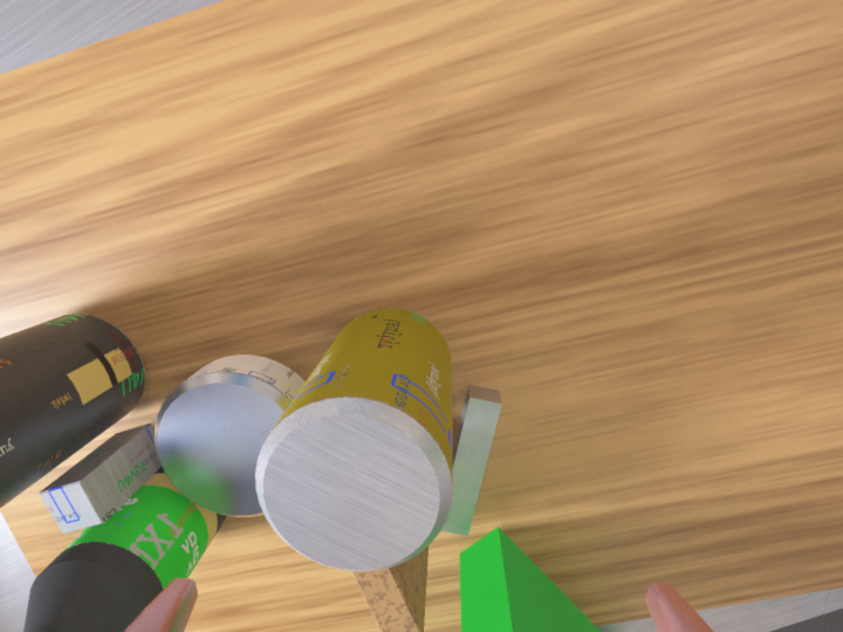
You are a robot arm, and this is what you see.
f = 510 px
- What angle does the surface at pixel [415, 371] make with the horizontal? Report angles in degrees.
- 90°
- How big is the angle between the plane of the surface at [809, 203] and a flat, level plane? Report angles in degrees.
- 0°
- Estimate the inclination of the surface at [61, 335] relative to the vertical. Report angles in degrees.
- 0°
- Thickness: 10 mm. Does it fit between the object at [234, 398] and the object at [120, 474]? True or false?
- true
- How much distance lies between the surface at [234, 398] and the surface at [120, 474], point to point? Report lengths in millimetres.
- 78 mm
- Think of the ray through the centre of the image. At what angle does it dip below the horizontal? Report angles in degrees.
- 74°
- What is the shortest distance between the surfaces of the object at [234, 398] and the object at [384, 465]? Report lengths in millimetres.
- 13 mm
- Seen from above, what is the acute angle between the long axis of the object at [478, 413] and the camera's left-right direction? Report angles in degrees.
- 79°
